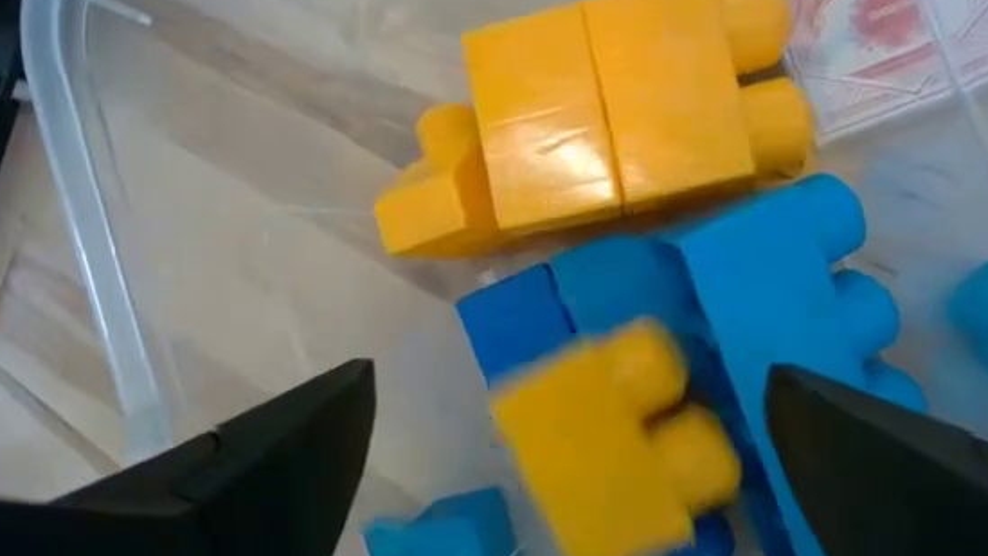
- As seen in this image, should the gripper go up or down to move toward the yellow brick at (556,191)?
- up
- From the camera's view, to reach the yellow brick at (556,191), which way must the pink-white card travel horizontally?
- left
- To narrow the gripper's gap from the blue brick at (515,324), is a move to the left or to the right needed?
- left
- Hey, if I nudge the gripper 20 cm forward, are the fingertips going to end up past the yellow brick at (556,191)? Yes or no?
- yes
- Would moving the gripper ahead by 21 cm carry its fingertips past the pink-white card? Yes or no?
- yes
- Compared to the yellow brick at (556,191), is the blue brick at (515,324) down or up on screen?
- down
